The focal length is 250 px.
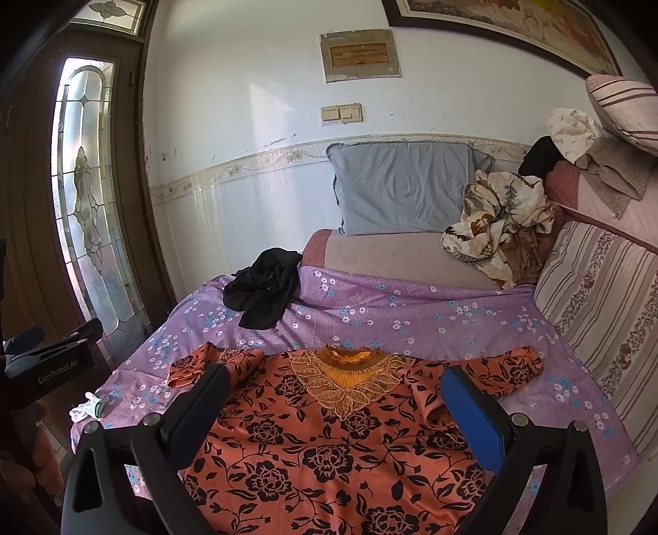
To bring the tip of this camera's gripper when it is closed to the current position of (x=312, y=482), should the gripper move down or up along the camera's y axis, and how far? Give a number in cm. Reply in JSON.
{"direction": "down", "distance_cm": 25.0}

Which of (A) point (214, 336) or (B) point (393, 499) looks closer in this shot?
(B) point (393, 499)

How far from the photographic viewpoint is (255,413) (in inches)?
17.49

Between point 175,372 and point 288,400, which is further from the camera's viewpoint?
point 175,372

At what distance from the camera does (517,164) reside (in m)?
0.811

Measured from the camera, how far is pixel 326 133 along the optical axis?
91.2 cm

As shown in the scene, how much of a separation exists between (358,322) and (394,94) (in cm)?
93.4

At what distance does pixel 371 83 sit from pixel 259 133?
0.542 metres

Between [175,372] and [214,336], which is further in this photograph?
[214,336]

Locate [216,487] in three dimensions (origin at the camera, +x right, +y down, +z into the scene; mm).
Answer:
(-189, 318, 282)

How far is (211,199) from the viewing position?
3.568 ft

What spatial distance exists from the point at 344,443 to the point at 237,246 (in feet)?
3.487

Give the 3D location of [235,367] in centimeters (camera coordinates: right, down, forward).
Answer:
(-21.3, 16.9, 50.5)

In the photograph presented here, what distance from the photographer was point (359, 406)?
1.473 ft

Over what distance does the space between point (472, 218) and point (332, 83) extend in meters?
0.800

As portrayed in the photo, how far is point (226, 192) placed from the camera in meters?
1.065

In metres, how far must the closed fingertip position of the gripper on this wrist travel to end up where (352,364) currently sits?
0.459

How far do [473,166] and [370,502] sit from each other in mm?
1076

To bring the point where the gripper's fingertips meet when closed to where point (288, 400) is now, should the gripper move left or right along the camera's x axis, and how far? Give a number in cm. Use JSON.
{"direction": "left", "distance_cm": 9.2}

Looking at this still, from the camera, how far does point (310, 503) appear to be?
0.873 feet

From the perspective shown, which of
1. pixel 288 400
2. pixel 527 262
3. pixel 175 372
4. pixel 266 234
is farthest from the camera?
pixel 266 234

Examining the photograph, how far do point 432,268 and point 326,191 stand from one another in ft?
1.781

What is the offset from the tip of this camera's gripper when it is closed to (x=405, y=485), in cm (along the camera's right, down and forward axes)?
(10.2, 24.2, 14.1)

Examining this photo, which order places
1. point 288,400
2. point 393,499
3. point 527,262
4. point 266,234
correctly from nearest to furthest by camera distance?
point 393,499
point 288,400
point 527,262
point 266,234

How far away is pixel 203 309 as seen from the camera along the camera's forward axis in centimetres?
86.6

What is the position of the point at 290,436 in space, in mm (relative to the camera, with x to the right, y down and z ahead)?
(-75, 259, 392)

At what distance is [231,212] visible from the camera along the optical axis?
1103mm
